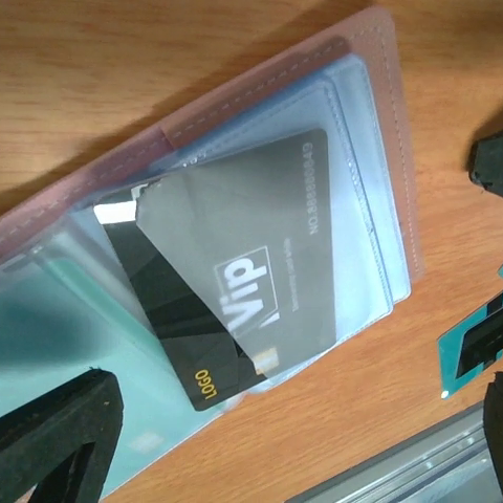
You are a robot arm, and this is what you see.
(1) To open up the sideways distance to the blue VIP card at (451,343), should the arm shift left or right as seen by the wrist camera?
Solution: left
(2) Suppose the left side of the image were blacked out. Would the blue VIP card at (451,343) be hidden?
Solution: no
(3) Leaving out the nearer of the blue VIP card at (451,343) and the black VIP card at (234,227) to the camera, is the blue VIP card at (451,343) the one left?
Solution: yes
